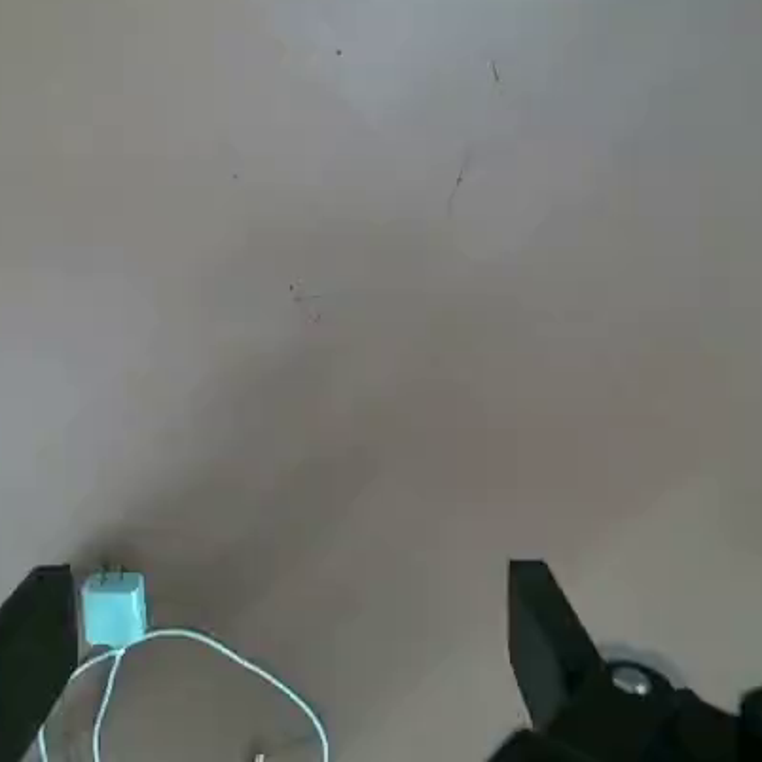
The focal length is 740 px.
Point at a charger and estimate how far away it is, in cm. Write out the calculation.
Location: (114, 596)
Edge pixels: (114, 573), (114, 647)
Span in the image = 647 − 573 = 74 px
Actual span ≈ 5.3 cm
Distance from the camera = focal length × actual span / span in the image = 740 × 5.3 / 74 = 53.0 cm
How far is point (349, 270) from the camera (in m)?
0.495
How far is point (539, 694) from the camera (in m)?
0.119
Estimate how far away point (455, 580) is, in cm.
54.8
